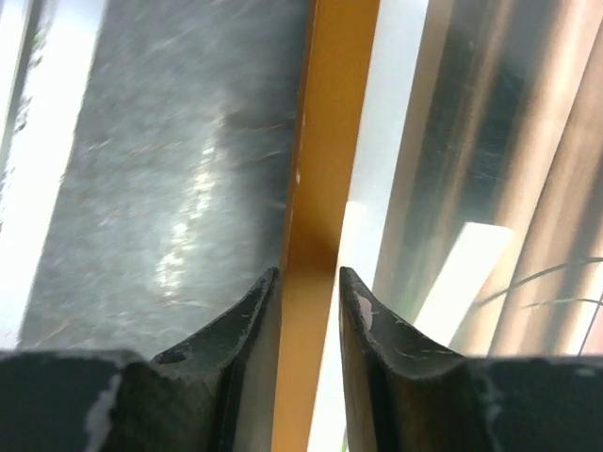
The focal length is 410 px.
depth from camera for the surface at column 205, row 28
I'd estimate 6.2in.

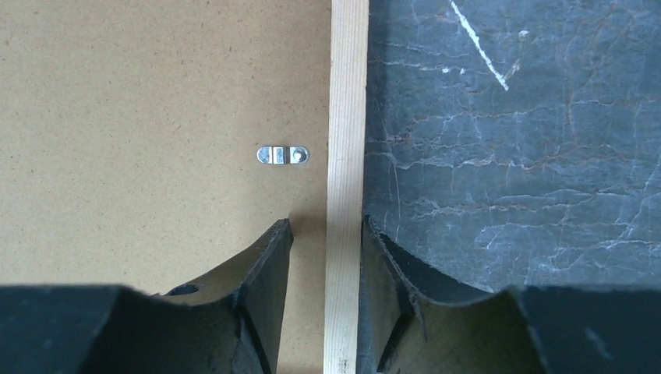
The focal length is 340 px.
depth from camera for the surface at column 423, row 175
I'd estimate 6.1in.

